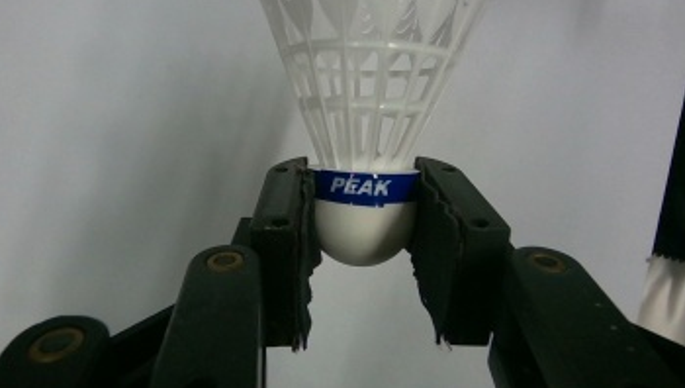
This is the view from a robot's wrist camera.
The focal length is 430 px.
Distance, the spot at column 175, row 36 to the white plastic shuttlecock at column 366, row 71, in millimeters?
Approximately 167 millimetres
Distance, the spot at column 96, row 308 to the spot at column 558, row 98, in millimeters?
Approximately 251 millimetres
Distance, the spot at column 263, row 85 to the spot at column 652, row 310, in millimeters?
Approximately 252 millimetres
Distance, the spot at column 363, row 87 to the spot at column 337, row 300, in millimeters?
Approximately 153 millimetres
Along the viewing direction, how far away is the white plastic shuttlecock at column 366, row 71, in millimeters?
Approximately 69 millimetres
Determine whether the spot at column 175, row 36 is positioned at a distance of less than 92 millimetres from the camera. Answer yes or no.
No
